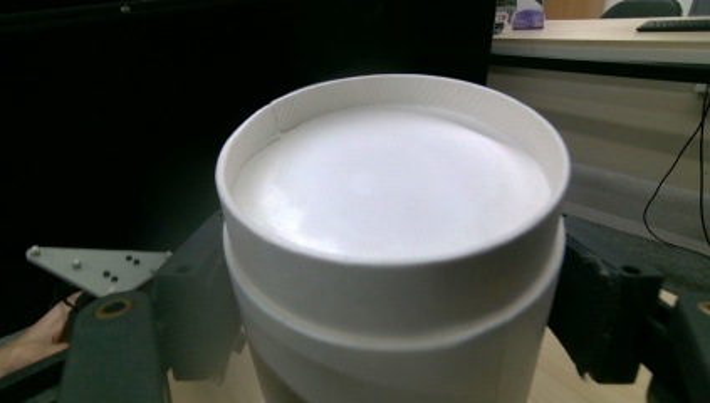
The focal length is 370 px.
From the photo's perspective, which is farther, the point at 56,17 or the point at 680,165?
the point at 680,165

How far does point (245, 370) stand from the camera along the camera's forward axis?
1.346 ft

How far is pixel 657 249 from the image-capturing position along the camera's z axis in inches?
55.67

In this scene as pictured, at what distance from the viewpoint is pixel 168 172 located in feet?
3.516

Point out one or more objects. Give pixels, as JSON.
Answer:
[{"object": "white cup", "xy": [393, 244]}]

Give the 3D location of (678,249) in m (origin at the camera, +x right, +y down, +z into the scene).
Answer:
(1.247, 0.184, 1.401)

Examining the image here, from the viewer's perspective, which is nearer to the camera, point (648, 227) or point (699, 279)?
point (699, 279)

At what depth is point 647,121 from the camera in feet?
4.258

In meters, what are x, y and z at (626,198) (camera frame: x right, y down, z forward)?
(1.223, -0.012, 1.634)

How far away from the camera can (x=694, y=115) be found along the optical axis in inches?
47.12

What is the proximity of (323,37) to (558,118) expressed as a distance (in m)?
1.021

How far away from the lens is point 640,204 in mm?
1586

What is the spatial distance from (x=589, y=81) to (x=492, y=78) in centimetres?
40.7

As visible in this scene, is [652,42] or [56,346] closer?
[56,346]

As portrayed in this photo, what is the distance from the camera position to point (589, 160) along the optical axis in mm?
1498

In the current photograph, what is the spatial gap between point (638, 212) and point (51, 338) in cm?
192.6

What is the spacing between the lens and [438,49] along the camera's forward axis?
1376 mm

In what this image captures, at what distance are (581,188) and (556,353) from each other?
1.669 m
